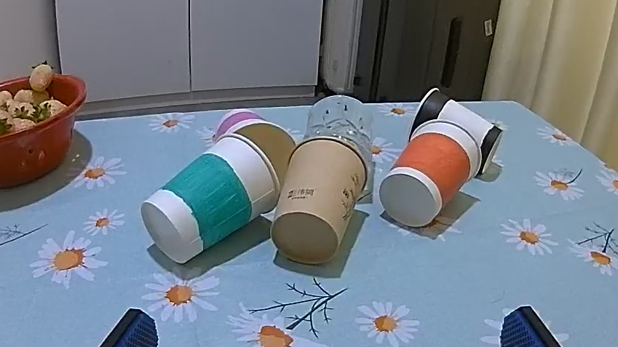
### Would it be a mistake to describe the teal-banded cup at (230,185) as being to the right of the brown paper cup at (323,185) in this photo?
yes

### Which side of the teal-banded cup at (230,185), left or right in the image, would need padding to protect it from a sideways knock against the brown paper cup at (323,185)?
right

